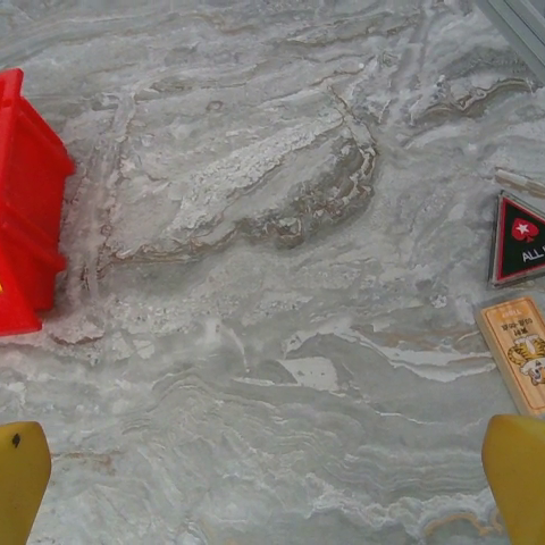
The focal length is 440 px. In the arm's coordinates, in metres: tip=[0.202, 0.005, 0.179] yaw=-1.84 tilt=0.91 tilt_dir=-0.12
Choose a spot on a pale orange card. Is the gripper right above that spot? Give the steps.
Pale orange card: at (544, 385)
Where the gripper would land: (324, 469)
Gap right in the image: about 0.116 m
Gap up in the image: about 0.037 m
Image right, in the arm's axes = (cos(yaw), sin(yaw)) = (cos(-1.84), sin(-1.84)) = (-0.266, -0.964)
Image up, in the arm's axes = (-sin(yaw), cos(yaw)) = (0.964, -0.266)
Move = gap right * image right + gap up * image up = 0.116 * (-0.266, -0.964) + 0.037 * (0.964, -0.266) = (0.005, -0.122) m
Target = tip + move = (0.202, 0.005) + (0.005, -0.122) = (0.207, -0.117) m
Distance to move = sqrt(0.005^2 + (-0.122)^2) = 0.122 m
Lined up (within 0.02 m)? 0.122 >= 0.02, so no
